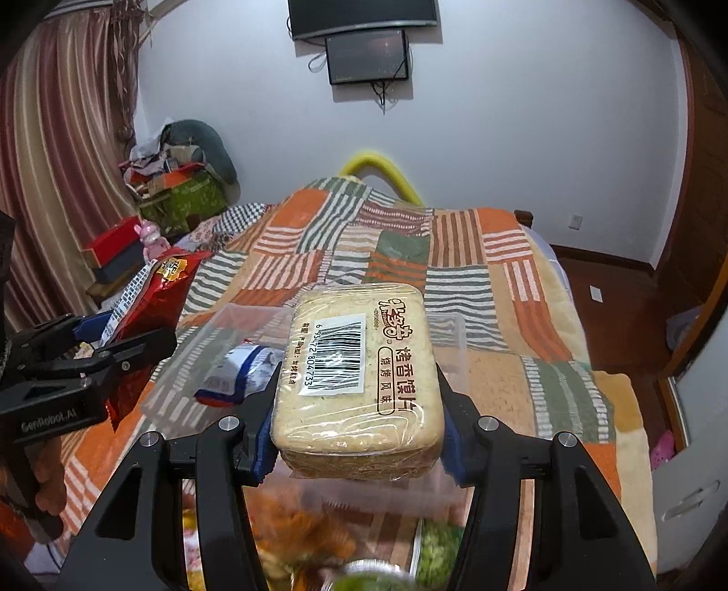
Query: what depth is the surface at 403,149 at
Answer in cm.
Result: Around 130.8 centimeters.
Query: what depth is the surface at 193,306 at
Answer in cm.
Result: Around 52.4 centimeters.
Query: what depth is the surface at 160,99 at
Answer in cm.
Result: Around 122.9 centimeters.
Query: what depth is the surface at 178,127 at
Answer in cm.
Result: Around 125.2 centimeters.
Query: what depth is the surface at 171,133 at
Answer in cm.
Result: Around 126.3 centimeters.
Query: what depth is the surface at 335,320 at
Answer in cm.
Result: Around 11.0 centimeters.
